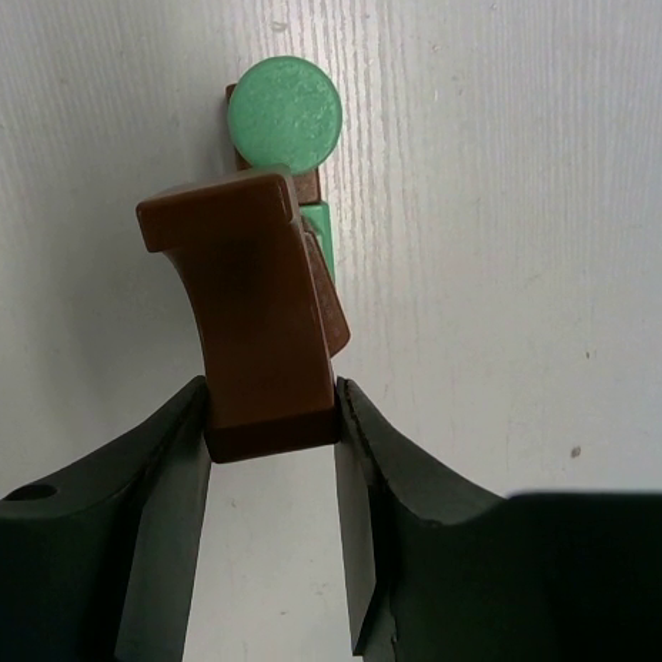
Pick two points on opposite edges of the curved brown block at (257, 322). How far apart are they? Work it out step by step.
Physical size ≈ 6.1 cm
Opposite edges: (215, 183), (296, 448)
Size in the image = √((296 - 215)² + (448 - 183)²) = 277 px
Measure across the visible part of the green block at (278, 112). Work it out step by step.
Physical size ≈ 2.8 cm
Opposite edges: (230, 102), (339, 125)
Size in the image = √((339 - 230)² + (125 - 102)²) = 111 px
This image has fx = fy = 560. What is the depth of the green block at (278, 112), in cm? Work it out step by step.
Distance from the camera = focal length · physical size / size in the image = 560 · 2.8 / 111 = 14.1 cm
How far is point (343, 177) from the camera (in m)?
0.235
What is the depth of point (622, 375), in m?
0.282
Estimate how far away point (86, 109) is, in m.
0.216
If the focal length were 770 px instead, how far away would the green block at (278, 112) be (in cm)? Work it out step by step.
Distance from the camera = focal length · physical size / size in the image = 770 · 2.8 / 111 = 19.4 cm
